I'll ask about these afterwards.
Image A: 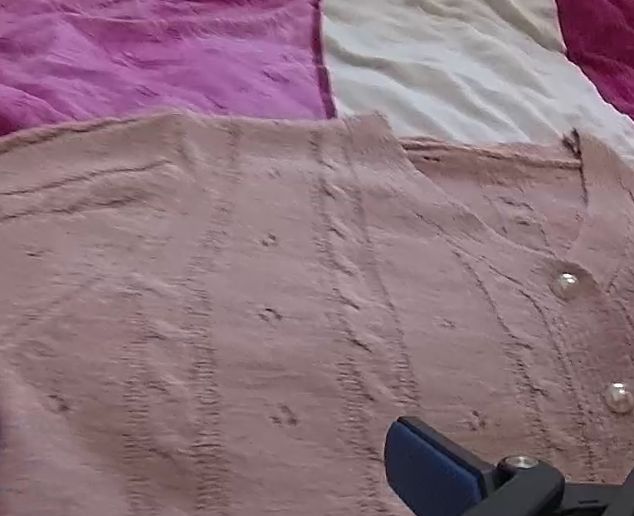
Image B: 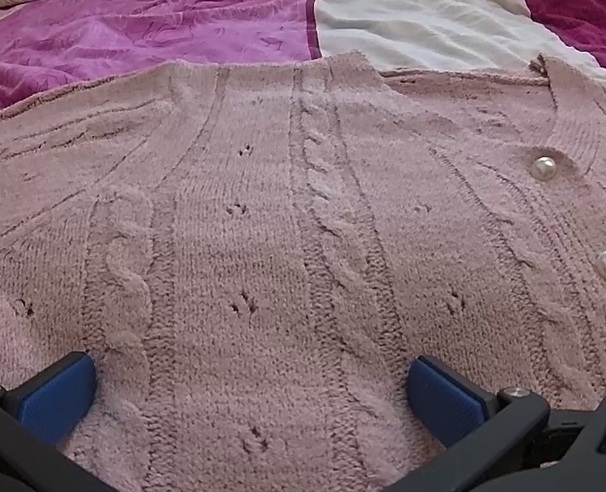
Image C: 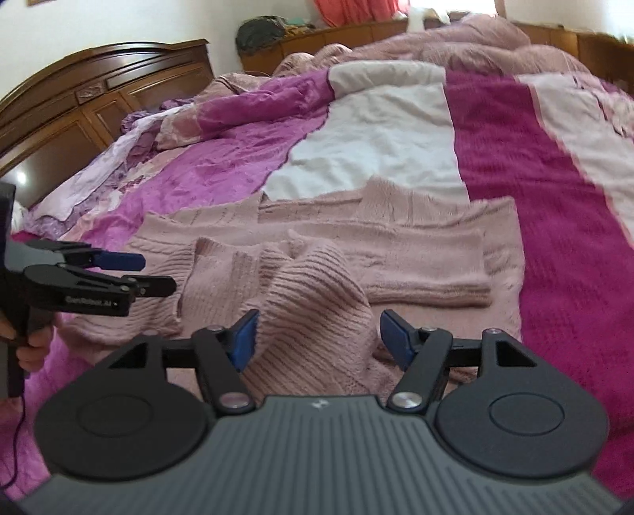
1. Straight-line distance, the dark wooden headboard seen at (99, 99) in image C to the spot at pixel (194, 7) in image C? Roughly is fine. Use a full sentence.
A string stretched from the dark wooden headboard seen at (99, 99) in image C to the spot at pixel (194, 7) in image C would measure 1.25 meters.
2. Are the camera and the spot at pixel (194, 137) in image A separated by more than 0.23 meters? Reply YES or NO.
YES.
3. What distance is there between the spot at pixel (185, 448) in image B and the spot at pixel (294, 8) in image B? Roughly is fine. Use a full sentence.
Measured in 3D, the distance from the spot at pixel (185, 448) in image B to the spot at pixel (294, 8) in image B is 0.45 meters.
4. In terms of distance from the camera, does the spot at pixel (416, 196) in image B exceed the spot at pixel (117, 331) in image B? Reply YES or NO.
YES.
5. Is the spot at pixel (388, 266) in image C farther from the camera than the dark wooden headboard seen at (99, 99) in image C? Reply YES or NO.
NO.
